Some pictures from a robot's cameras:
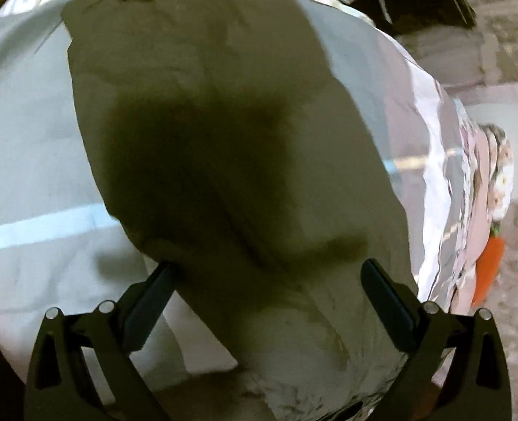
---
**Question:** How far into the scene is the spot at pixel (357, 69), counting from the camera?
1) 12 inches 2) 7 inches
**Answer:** 2) 7 inches

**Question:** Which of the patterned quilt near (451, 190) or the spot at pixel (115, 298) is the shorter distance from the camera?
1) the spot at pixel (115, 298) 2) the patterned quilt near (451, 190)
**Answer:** 1) the spot at pixel (115, 298)

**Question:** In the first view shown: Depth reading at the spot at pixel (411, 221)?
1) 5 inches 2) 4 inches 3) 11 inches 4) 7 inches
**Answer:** 3) 11 inches

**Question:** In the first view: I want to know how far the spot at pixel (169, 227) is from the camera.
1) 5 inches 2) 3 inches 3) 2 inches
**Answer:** 1) 5 inches

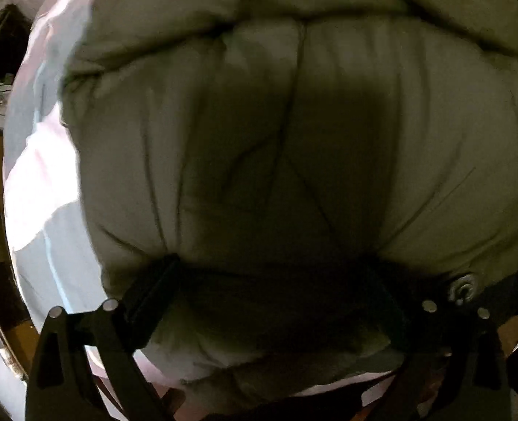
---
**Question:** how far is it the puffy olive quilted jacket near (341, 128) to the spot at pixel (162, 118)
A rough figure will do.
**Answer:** 3 inches

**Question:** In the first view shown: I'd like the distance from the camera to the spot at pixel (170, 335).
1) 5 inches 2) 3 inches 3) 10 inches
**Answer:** 1) 5 inches

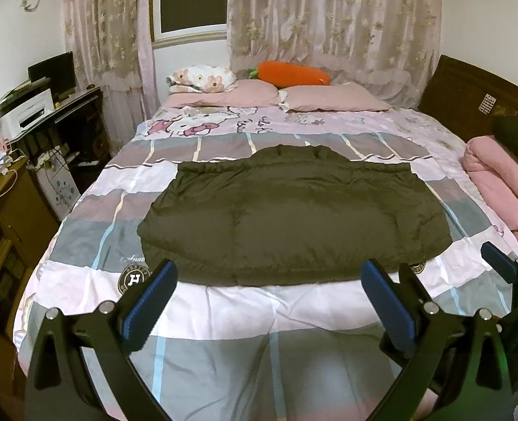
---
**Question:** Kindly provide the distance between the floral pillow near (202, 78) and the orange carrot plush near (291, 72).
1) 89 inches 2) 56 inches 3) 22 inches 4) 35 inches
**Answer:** 3) 22 inches

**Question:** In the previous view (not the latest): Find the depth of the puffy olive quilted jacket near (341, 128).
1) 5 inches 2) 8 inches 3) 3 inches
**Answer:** 3) 3 inches

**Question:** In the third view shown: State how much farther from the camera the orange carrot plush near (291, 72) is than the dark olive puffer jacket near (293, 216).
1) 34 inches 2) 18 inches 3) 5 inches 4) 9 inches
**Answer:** 1) 34 inches

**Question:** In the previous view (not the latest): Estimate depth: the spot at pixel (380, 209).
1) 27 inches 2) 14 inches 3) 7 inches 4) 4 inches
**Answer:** 4) 4 inches

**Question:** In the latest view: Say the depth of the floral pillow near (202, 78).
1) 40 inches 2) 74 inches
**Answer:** 1) 40 inches

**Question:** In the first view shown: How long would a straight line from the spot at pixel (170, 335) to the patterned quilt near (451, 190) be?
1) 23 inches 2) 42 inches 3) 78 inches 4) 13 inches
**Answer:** 1) 23 inches

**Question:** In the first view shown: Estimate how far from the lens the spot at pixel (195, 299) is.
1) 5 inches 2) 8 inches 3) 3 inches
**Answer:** 1) 5 inches

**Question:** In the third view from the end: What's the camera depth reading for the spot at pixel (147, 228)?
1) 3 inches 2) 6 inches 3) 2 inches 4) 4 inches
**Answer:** 4) 4 inches

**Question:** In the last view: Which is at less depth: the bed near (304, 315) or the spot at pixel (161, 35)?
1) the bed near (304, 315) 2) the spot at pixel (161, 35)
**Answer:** 1) the bed near (304, 315)

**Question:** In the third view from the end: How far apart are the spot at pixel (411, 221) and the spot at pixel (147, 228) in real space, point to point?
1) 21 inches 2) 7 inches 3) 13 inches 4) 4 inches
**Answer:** 3) 13 inches

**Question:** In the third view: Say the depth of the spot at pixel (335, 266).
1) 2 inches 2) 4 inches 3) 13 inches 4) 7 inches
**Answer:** 3) 13 inches

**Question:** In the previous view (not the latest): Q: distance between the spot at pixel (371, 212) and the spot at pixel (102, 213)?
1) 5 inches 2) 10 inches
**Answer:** 1) 5 inches

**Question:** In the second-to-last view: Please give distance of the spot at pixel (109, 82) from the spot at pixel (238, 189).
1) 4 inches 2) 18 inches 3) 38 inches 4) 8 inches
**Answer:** 1) 4 inches

